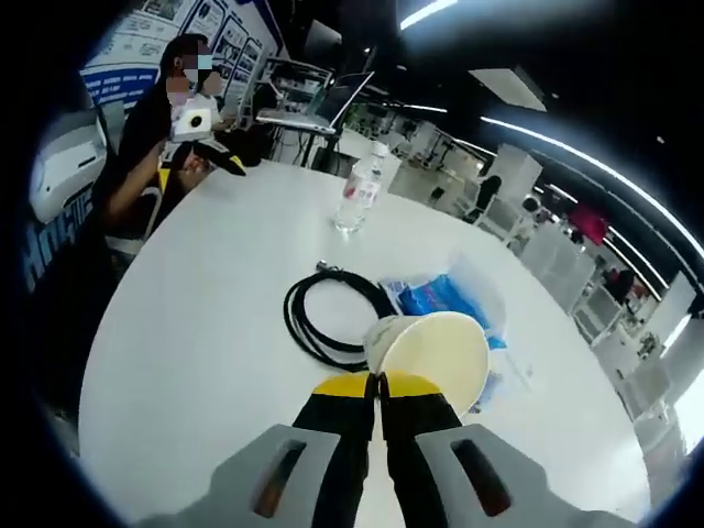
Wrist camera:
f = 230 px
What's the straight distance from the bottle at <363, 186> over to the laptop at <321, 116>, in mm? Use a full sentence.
The laptop at <321, 116> lies at a distance from the bottle at <363, 186> of about 594 mm.
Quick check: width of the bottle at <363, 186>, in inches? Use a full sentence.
The bottle at <363, 186> measures 2.3 in across.
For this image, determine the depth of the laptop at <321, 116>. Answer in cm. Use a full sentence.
Measured from the camera, the laptop at <321, 116> is 73.2 cm away.
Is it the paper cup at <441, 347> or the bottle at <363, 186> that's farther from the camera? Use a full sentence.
Measured from the camera, the farther of the paper cup at <441, 347> and the bottle at <363, 186> is the bottle.
